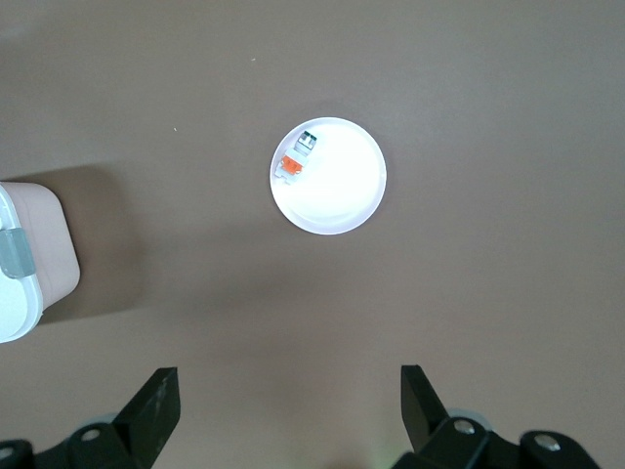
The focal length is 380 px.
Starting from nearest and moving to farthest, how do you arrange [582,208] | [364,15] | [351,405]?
[364,15], [582,208], [351,405]

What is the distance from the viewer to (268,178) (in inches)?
24.32

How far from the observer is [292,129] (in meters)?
0.603

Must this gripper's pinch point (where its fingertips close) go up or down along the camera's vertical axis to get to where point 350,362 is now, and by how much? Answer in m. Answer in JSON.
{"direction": "down", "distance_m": 0.166}

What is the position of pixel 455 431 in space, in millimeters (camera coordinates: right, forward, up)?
(38, 102, -53)

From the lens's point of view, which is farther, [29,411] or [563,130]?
[29,411]

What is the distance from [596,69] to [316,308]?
57.7 centimetres

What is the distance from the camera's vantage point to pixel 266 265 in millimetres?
644

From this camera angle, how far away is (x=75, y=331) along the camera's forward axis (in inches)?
26.58

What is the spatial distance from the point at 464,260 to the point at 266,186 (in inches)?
13.89

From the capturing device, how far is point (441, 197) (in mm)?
615

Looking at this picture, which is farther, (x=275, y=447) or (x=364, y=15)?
(x=275, y=447)

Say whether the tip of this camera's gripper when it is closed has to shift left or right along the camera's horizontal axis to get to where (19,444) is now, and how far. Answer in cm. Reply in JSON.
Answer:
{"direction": "left", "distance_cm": 6.6}

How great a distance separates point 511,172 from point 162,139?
1.857 feet

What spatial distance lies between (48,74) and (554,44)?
2.593 feet

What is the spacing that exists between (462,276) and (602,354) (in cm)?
29.0

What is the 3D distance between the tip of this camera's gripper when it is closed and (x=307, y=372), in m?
0.546

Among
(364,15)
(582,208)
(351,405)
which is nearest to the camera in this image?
(364,15)

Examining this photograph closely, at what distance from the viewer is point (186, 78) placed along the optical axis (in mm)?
593

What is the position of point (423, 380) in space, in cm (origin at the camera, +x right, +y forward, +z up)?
(3.8, 13.2, -5.1)

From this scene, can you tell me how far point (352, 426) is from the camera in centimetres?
69.5

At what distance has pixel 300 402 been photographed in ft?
2.257

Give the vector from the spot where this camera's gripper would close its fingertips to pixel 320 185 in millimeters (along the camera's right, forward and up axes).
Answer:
(21, 450, 142)

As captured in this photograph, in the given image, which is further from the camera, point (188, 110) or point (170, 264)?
point (170, 264)

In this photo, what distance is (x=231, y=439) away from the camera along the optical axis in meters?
0.707

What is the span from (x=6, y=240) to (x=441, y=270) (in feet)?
2.081

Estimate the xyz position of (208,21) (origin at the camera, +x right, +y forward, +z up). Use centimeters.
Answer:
(-16.4, 57.7, 32.9)
